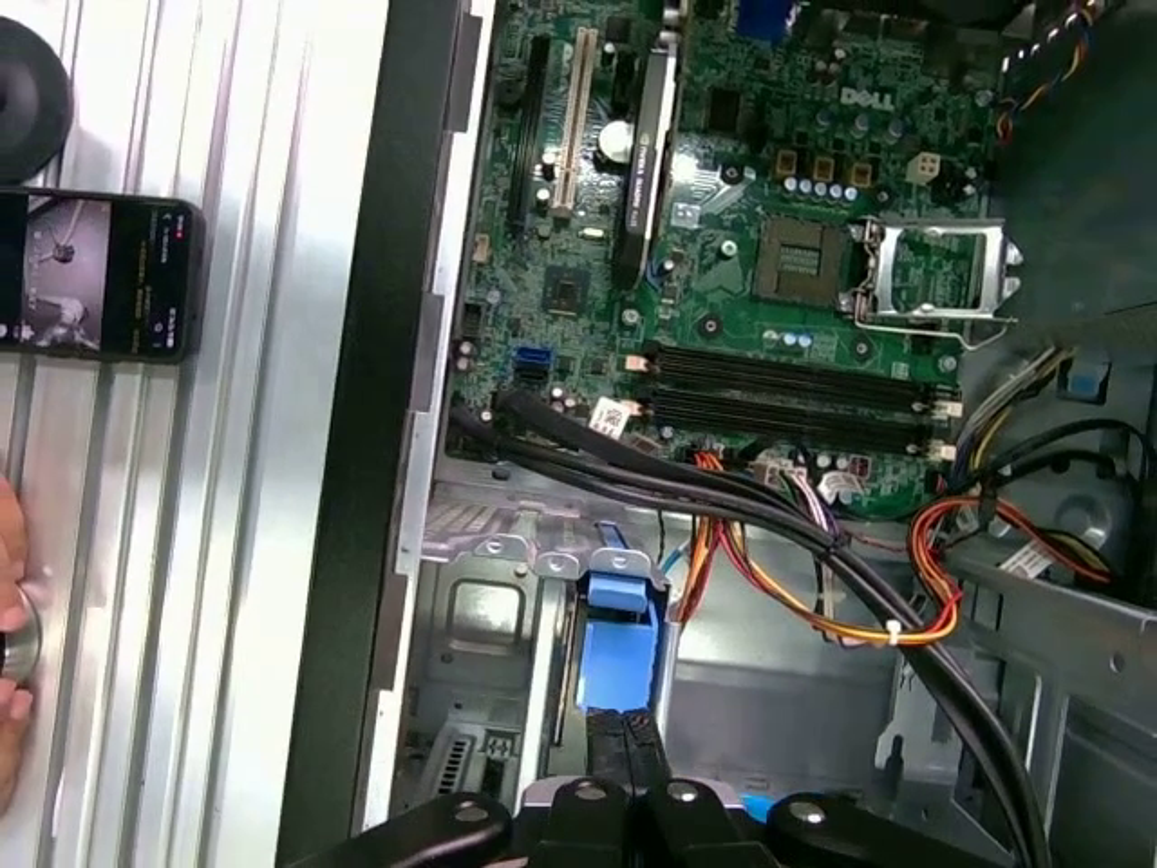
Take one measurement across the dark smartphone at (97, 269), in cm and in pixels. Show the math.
True size ≈ 7.9 cm
Edges: (92, 357), (103, 194)
Size in pixels = √((103 − 92)² + (357 − 194)²) = 163 px
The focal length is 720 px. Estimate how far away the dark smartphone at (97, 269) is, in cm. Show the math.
Depth = focal length × true size / size in pixels = 720 × 7.9 / 163 = 34.9 cm
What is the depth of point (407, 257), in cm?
18.7
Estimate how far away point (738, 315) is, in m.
0.348
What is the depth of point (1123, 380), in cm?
36.0
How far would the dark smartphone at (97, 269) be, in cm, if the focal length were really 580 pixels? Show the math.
Depth = focal length × true size / size in pixels = 580 × 7.9 / 163 = 28.1 cm
